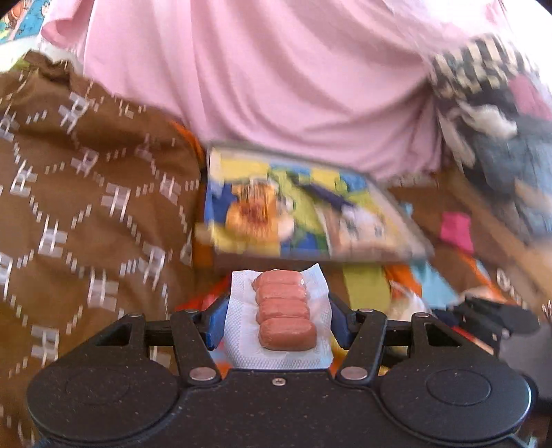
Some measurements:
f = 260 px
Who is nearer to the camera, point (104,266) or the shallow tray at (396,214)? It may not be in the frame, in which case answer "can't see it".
Point (104,266).
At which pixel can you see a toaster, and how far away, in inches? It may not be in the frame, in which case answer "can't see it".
can't see it
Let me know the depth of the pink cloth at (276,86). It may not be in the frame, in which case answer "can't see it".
Approximately 16.2 in.
